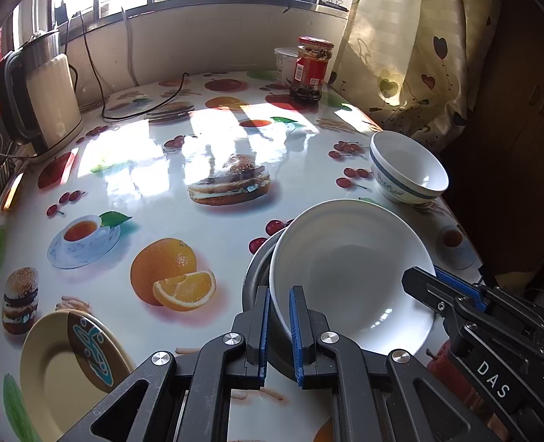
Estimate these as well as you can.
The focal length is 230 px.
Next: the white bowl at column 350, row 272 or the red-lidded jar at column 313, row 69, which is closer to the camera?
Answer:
the white bowl
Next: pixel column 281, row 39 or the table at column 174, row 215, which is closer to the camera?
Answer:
the table at column 174, row 215
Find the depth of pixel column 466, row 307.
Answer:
7.6 cm
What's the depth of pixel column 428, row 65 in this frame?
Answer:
42.9 cm
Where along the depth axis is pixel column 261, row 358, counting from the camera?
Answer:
7.1 cm
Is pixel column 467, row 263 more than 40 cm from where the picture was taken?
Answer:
no
